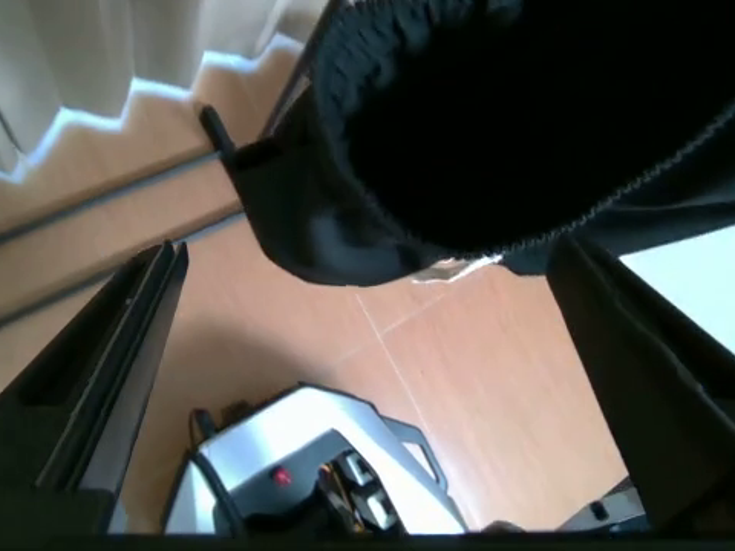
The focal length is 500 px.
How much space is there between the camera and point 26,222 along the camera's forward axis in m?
1.069

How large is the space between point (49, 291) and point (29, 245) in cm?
11.5

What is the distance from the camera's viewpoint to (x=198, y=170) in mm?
1251

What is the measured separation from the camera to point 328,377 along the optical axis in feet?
4.158

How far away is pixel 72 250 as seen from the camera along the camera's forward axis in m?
1.093

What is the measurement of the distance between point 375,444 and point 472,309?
0.614 meters

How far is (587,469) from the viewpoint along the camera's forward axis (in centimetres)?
152.1

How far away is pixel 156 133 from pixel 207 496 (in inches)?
34.58

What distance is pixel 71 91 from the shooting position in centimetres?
106.2

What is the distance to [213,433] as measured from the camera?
2.934ft

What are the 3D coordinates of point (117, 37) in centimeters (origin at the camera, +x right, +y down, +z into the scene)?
(-50.9, -48.4, 97.5)

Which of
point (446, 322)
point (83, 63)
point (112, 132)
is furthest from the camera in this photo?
point (446, 322)

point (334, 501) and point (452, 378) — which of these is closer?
point (334, 501)

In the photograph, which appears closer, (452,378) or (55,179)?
(55,179)

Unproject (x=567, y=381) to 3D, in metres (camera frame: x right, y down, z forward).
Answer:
(0.603, 0.324, 1.568)

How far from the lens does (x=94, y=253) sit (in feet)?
3.637

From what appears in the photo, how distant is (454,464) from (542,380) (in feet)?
1.288

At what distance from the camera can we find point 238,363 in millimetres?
1184

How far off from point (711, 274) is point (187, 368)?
4.894ft

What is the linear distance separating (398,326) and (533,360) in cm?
45.3

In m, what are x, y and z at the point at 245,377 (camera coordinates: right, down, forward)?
(-0.294, 0.244, 1.183)

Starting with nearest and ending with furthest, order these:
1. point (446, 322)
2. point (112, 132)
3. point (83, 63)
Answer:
point (83, 63), point (112, 132), point (446, 322)
